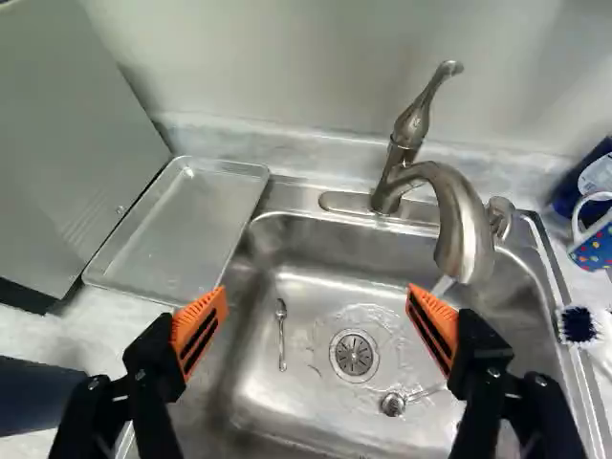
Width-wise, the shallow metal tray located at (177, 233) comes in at 32.5 centimeters.
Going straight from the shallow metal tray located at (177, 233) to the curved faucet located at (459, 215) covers 46.4 centimeters.
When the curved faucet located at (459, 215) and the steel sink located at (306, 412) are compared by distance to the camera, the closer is the curved faucet.
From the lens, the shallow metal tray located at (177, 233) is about 44.4 centimeters away.
